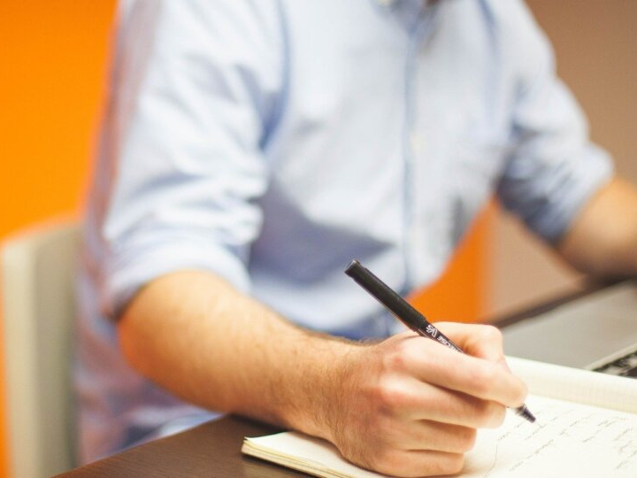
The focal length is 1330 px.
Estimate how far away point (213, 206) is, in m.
1.047
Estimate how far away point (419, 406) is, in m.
0.732
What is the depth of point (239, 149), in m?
1.088
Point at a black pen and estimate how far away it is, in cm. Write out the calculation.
Pixel: (409, 313)
Edge pixels: (349, 264), (533, 419)
Size in pixels = sqrt((533 - 349)^2 + (419 - 264)^2) = 241 px
Real size: about 13.5 cm
Depth = focal length * real size / size in pixels = 1330 * 13.5 / 241 = 74.5 cm
